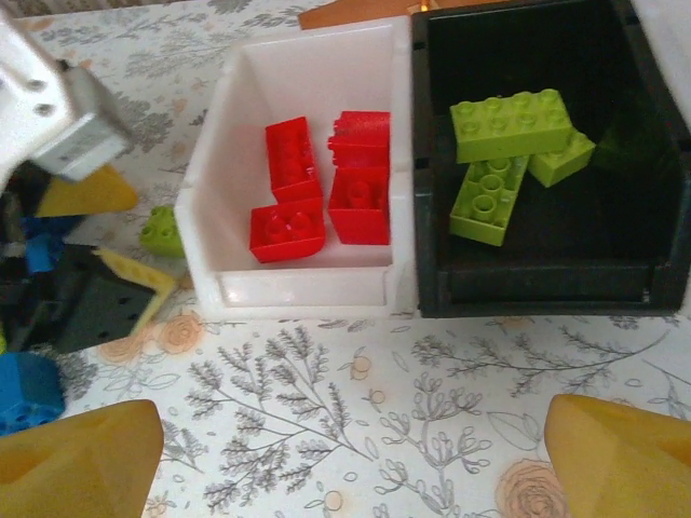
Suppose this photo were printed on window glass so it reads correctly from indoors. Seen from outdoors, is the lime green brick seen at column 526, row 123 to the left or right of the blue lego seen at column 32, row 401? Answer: Left
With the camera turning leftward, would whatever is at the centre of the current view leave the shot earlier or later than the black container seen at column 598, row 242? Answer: Later
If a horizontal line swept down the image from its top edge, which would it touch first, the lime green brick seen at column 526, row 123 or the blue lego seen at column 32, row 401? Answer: The lime green brick
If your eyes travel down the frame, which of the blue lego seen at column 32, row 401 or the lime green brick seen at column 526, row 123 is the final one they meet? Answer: The blue lego
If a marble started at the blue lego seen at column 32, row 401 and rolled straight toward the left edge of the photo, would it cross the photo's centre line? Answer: No
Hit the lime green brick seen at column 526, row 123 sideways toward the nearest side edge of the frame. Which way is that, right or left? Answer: Right
